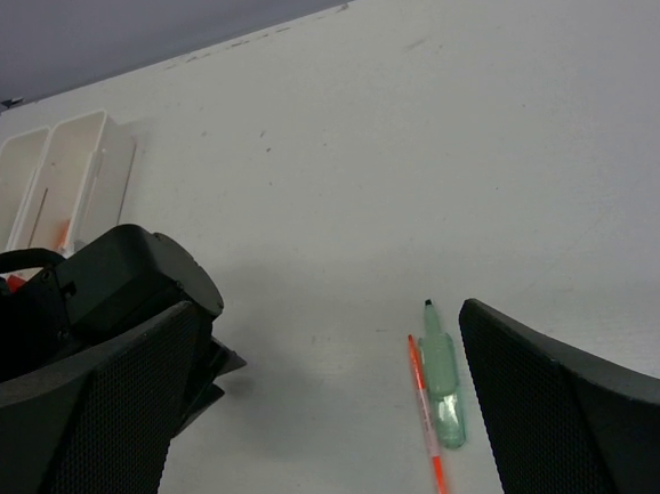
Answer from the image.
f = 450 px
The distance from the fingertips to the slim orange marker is 236 millimeters.
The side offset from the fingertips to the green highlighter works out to 82 millimeters to the right.
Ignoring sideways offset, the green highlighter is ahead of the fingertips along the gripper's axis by 85 millimeters.
